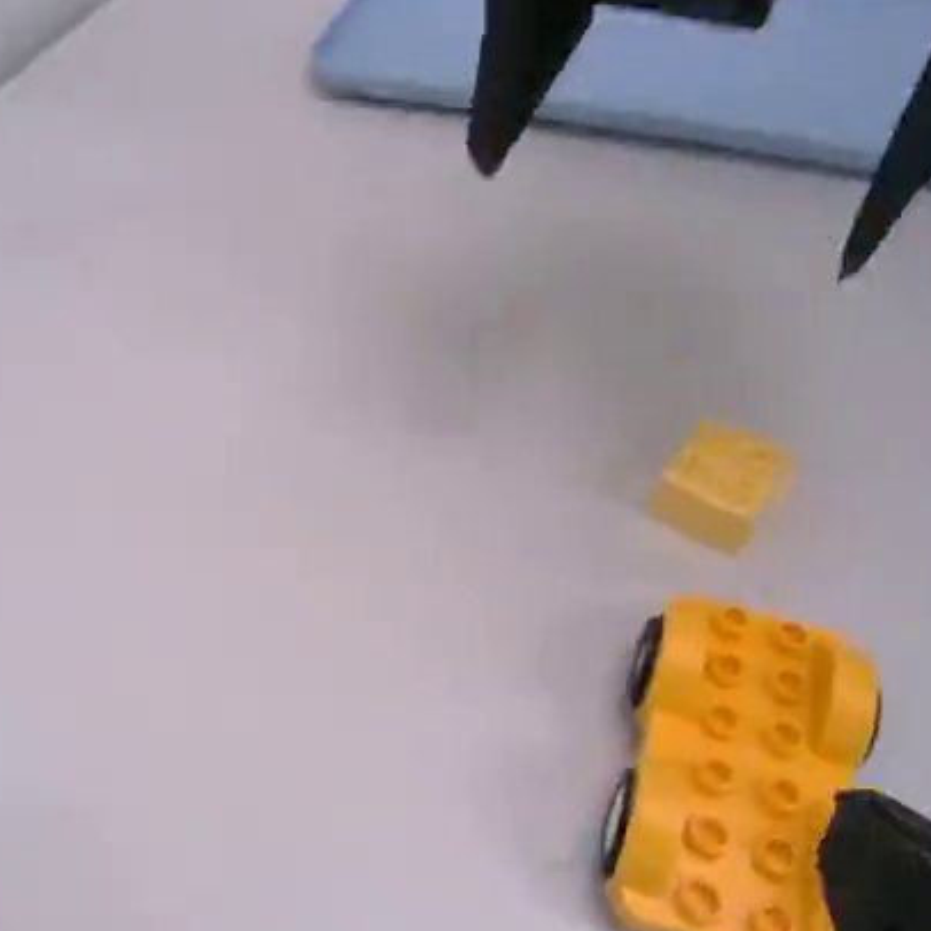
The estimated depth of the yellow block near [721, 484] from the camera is 29 cm.
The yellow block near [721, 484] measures 3 cm across.
